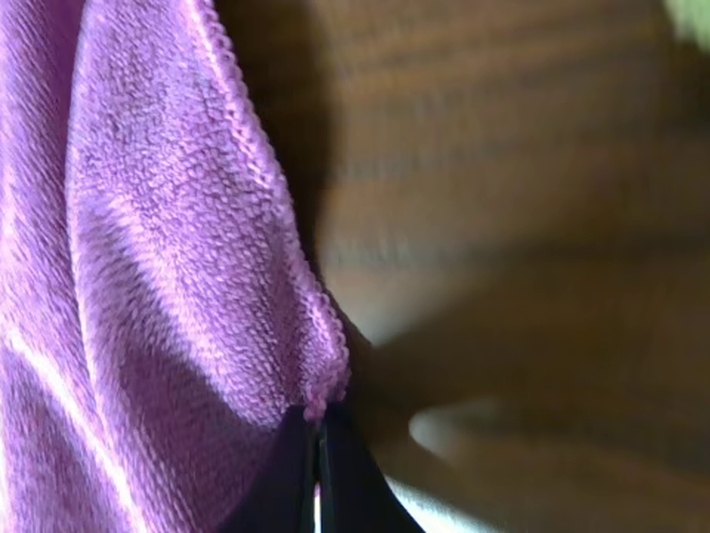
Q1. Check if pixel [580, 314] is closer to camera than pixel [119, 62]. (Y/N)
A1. Y

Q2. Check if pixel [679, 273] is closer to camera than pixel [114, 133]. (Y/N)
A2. Y

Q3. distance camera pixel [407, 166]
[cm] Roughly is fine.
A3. approximately 9 centimetres

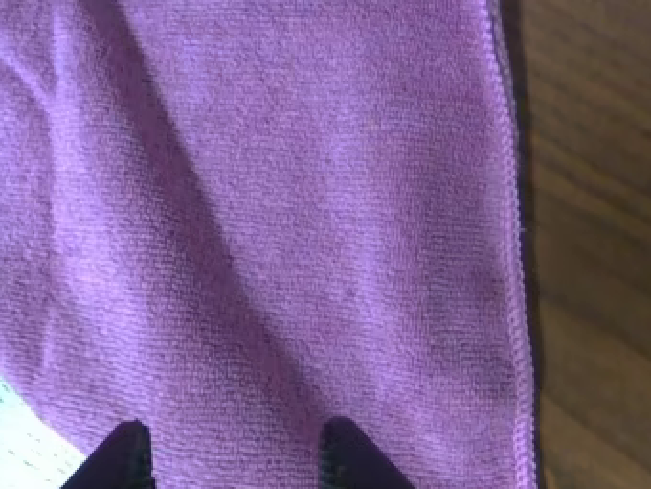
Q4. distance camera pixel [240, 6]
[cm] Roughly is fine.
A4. approximately 19 centimetres

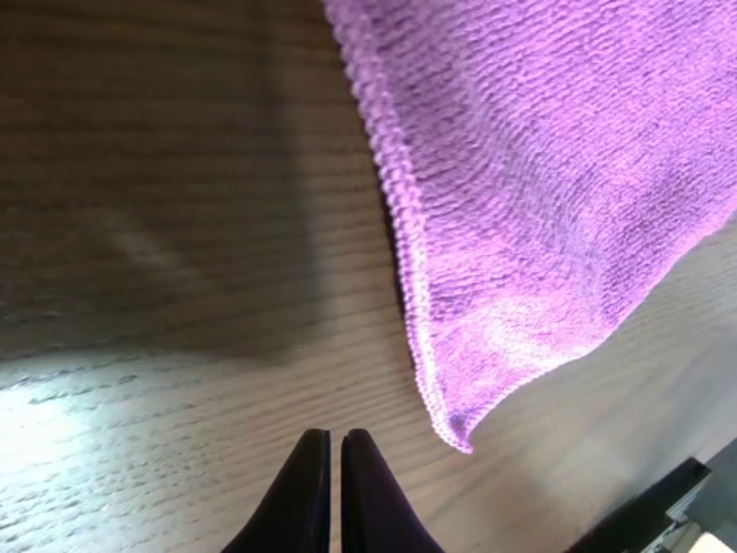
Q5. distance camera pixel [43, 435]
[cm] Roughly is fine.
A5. approximately 8 centimetres

